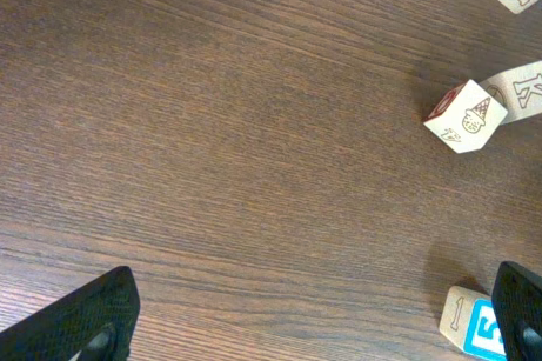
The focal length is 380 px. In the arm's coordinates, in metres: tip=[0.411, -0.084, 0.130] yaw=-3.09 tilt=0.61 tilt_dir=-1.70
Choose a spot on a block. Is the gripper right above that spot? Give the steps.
Block: pixel (467, 115)
Going straight down, the gripper lands at: (288, 237)
Gap right in the image ~ 0.101 m
Gap up in the image ~ 0.071 m
Image right, in the arm's axes = (cos(yaw), sin(yaw)) = (cos(-3.09), sin(-3.09)) = (-0.999, -0.052)
Image up, in the arm's axes = (-sin(yaw), cos(yaw)) = (0.052, -0.999)
Move = gap right * image right + gap up * image up = 0.101 * (-0.999, -0.052) + 0.071 * (0.052, -0.999) = (-0.097, -0.076) m
New position = tip + move = (0.411, -0.084) + (-0.097, -0.076) = (0.314, -0.160) m
Length of the move = sqrt((-0.097)**2 + (-0.076)**2) = 0.123 m
Lined up (within 0.02 m)? 0.123 >= 0.02, so no
